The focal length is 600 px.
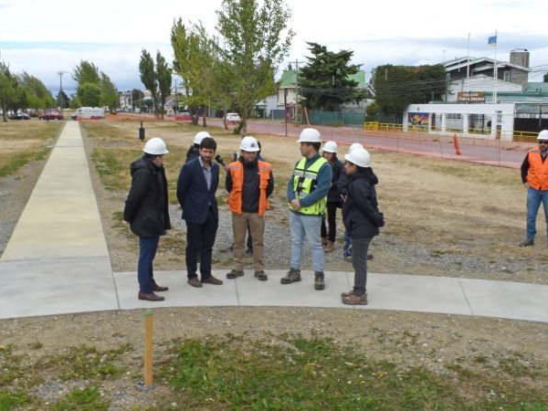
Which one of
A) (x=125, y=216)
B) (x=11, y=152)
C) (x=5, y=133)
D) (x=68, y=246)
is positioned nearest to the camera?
(x=125, y=216)

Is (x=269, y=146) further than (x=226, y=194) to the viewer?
Yes

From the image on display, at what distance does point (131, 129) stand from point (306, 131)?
46.8 metres

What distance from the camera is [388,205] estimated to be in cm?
1352

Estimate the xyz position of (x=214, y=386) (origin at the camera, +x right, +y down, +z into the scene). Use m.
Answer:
(-0.45, 1.37, 4.49)

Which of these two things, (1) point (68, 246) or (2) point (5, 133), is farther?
(2) point (5, 133)

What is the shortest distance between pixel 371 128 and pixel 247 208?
169 ft

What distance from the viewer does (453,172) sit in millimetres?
21286

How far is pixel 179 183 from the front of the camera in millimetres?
6619

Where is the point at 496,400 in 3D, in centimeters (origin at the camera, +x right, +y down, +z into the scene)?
(164, 144, 447)

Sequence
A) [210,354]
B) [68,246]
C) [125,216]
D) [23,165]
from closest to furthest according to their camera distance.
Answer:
[210,354], [125,216], [68,246], [23,165]

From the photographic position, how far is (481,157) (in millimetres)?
27256

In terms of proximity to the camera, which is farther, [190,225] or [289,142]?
[289,142]

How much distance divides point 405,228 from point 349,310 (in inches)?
192

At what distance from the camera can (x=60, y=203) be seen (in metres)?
12.2

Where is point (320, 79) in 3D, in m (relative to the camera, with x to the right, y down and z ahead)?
(5.35, -14.61, 69.52)

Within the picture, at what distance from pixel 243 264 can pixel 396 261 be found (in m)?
2.36

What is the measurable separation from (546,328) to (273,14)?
20.4m

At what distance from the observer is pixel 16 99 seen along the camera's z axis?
246 feet

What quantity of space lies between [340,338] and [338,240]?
411cm

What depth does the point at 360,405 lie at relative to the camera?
169 inches

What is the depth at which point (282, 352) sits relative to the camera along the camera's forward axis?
519 centimetres

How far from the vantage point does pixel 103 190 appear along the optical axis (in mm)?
14284
